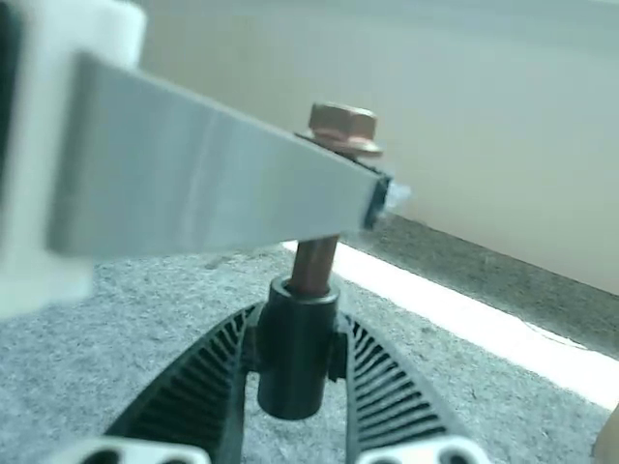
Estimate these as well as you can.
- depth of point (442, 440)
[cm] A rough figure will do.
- 8 cm
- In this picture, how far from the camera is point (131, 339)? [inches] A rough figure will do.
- 12 in
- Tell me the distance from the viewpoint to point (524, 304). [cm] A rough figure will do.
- 39 cm
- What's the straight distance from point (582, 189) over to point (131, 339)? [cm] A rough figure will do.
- 41 cm
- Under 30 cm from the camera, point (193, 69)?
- no
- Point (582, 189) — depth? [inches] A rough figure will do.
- 16 in
